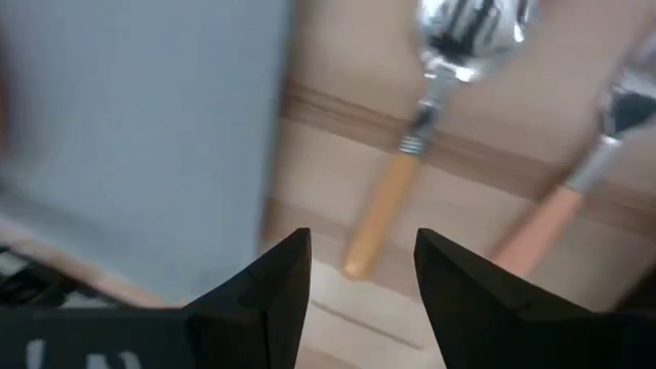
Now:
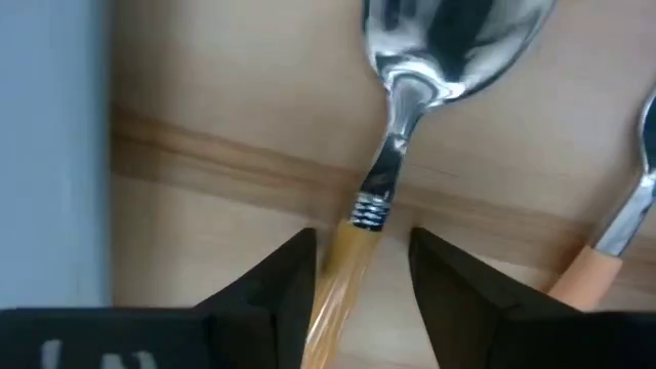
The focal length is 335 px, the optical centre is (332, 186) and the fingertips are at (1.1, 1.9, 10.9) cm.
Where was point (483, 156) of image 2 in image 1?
[493, 117]
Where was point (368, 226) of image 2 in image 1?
[413, 154]
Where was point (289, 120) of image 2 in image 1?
[371, 87]
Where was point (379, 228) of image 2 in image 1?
[420, 155]
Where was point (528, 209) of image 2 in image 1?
[521, 154]
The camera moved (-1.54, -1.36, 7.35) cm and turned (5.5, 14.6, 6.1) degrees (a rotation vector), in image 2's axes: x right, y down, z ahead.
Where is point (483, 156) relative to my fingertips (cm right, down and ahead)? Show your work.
In image 1: (493, 117)
Lens distortion: small
Without the rotation = (493, 117) rotated by (-5.5, -14.6, -6.1) degrees = (390, 143)
Parallax in x = 390 - 483 = -93 px
Pixels from centre = 390 - 332 = 58 px
Depth = (focal length * move right - pixels from centre * move ahead) / parallax = (335 * (-1.54) - 58 * 7.35) / (-93) = (-515.9 - 426.3) / (-93) = -942.2 / (-93) = 10.1 cm
Right of the camera = (x - centre x) * depth / focal length = (483 - 332) * 10.1 / 335 = 4.6 cm
Down from the camera = (y - centre y) * depth / focal length = (156 - 186) * 10.1 / 335 = -0.9 cm
From the fingertips = (right, down, depth) - fingertips = (4.6, -0.9, 10.1) - (1.1, 1.9, 10.9) = (3.5, -2.8, -0.8) cm
Between the fingers? no
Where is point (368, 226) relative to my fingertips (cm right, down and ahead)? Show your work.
In image 1: (413, 154)
Lens distortion: small
Without the rotation = (413, 154) rotated by (-5.5, -14.6, -6.1) degrees = (324, 183)
Parallax in x = 324 - 368 = -44 px
Pixels from centre = 324 - 332 = -8 px
Depth = (focal length * move right - pixels from centre * move ahead) / parallax = (335 * (-1.54) - (-8) * 7.35) / (-44) = (-515.9 - (-58.8)) / (-44) = -457.1 / (-44) = 10.4 cm
Right of the camera = (x - centre x) * depth / focal length = (368 - 332) * 10.4 / 335 = 1.1 cm
Down from the camera = (y - centre y) * depth / focal length = (226 - 186) * 10.4 / 335 = 1.2 cm
From the fingertips = (right, down, depth) - fingertips = (1.1, 1.2, 10.4) - (1.1, 1.9, 10.9) = (0.0, -0.7, -0.5) cm
Between the fingers? yes
